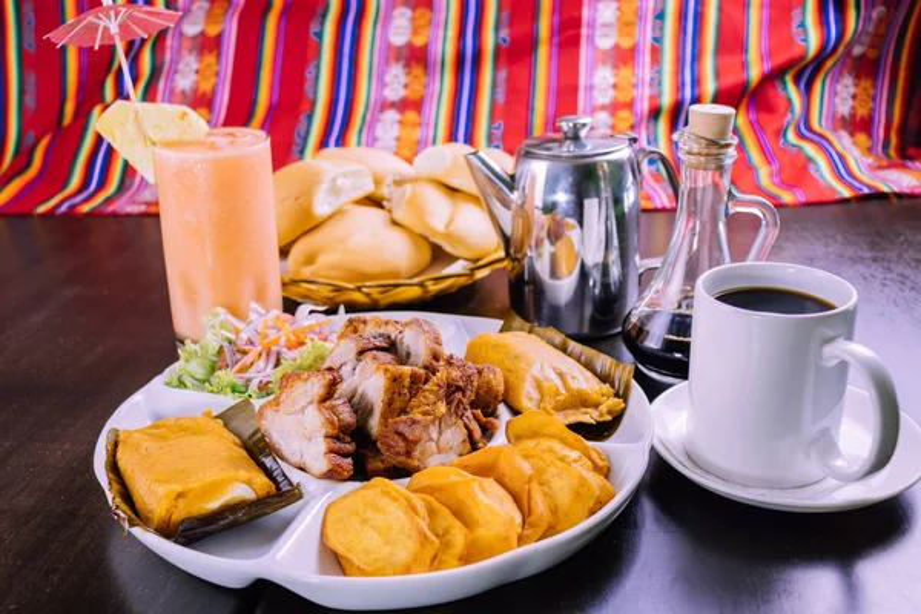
Input: Is the breadth of the white coffee cup at <780, 382> smaller than 50 millimetres? True or false?
Output: false
Input: Hey, how wide's the stainless steel teapot at <571, 224>? No need to be exact.
Output: 133 millimetres
Input: How wide is the glass of orange juice at <217, 226>, for grasping purposes? No need to be exact.
Output: 67 millimetres, roughly.
Input: Report the depth value at the stainless steel teapot at <571, 224>. No need to be exact.
Output: Maybe 910 millimetres.
